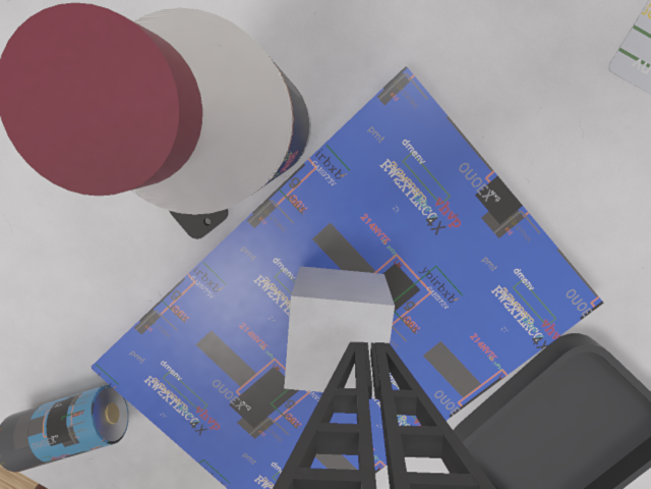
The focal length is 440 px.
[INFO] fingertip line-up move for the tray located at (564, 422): Right by 12.3 centimetres and down by 9.9 centimetres.
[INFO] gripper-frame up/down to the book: Up by 2.4 centimetres.
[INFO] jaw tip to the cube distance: 4.2 centimetres.
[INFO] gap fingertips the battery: 19.1 centimetres.
